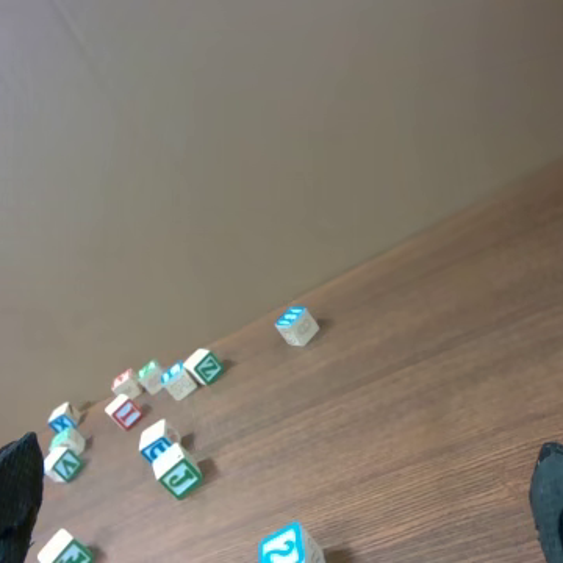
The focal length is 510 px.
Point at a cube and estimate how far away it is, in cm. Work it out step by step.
Pixel: (175, 469)
Edges: (160, 454), (194, 488)
Size in the image = √((194 − 160)² + (488 − 454)²) = 48 px
Actual size ≈ 4.3 cm
Distance = focal length × actual size ÷ size in the image = 510 × 4.3 ÷ 48 = 45.7 cm
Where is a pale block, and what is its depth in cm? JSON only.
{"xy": [297, 327], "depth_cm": 53.9}
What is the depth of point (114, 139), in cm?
58.6
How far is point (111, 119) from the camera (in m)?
0.576
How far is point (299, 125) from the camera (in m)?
0.567
